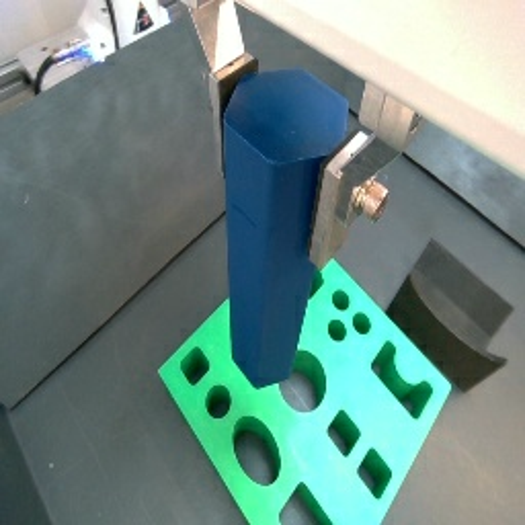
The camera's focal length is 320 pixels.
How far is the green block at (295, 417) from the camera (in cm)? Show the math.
True size ~ 23.1 cm
Opposite edges: (226, 482), (395, 326)
Apparent size = sqrt((395 - 226)**2 + (482 - 326)**2) = 230 px
Distance = focal length * true size / apparent size = 320 * 23.1 / 230 = 32.1 cm
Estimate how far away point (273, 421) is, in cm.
33.0
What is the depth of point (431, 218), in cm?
52.5
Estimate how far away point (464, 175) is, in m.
0.57
